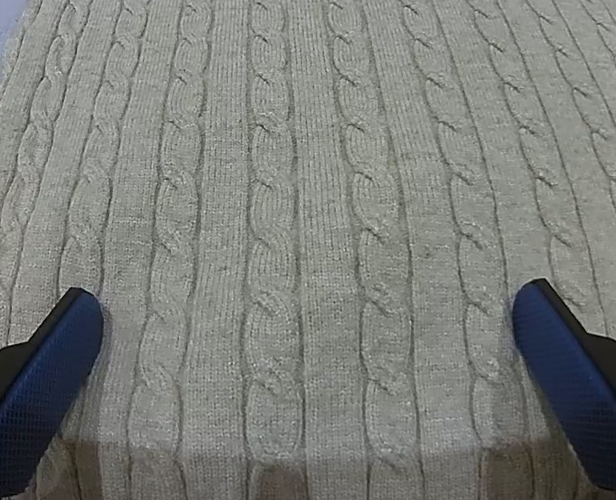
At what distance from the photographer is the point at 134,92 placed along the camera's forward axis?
0.141m

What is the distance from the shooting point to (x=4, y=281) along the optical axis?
11.4 cm

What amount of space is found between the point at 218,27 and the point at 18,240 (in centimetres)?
9.5

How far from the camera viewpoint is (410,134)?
13.4 cm

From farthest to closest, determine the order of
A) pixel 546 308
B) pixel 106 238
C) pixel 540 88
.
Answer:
pixel 540 88 → pixel 106 238 → pixel 546 308

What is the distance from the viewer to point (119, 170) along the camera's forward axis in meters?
0.129

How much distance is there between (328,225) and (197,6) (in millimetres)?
99

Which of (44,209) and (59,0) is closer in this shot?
(44,209)

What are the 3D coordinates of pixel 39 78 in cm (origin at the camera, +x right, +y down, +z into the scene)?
(-9.2, -5.5, 14.3)

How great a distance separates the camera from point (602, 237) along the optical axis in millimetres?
119

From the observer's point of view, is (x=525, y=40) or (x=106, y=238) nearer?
(x=106, y=238)

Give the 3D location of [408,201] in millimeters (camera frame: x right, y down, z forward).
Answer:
(26, -12, 126)

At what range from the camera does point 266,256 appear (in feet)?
0.394

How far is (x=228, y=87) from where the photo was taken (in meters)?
0.142

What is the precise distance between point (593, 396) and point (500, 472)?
3.3 cm

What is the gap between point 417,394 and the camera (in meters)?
0.106

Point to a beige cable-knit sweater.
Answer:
[310,110]

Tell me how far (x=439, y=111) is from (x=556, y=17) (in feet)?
0.253
